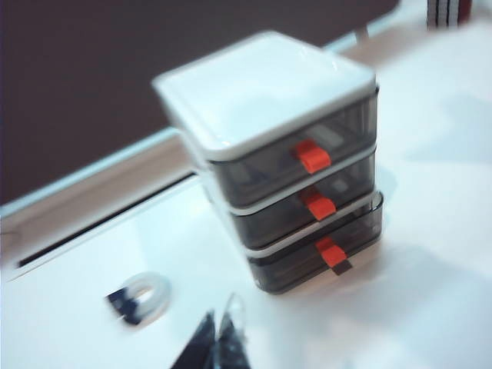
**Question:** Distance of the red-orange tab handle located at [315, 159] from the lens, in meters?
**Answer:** Approximately 0.237 meters.

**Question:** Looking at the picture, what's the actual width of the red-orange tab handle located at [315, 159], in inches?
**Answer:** Roughly 0.7 inches.

